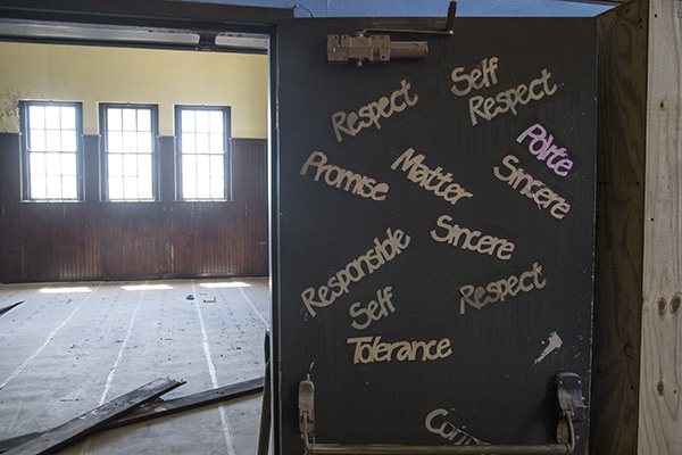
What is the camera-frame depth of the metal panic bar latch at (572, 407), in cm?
162.8
